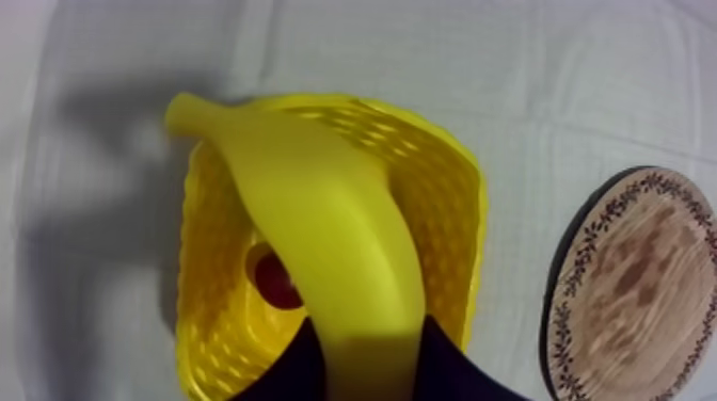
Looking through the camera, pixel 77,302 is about 13in away.
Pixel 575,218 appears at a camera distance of 15in.
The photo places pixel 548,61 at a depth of 15in.
